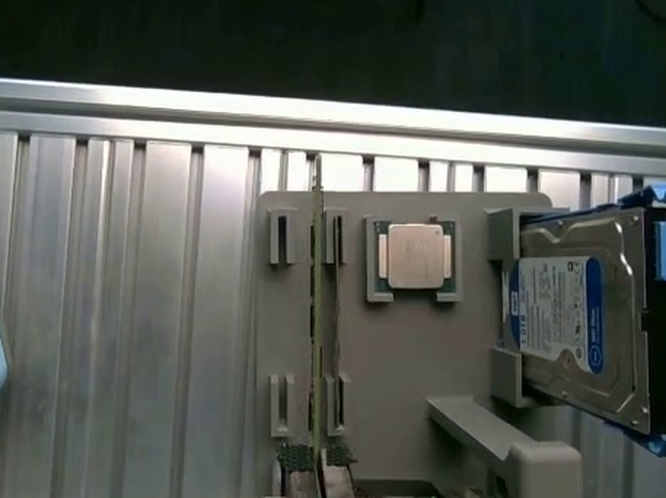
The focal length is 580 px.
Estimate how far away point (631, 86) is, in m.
1.330
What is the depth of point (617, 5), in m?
1.343
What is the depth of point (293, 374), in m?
0.385
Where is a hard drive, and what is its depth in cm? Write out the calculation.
Pixel: (598, 287)
Endpoints: (597, 415), (603, 207)
Size in pixels = √((603 − 597)² + (415 − 207)²) = 208 px
Actual size ≈ 10.5 cm
Distance from the camera = focal length × actual size ÷ size in pixels = 580 × 10.5 ÷ 208 = 29.3 cm
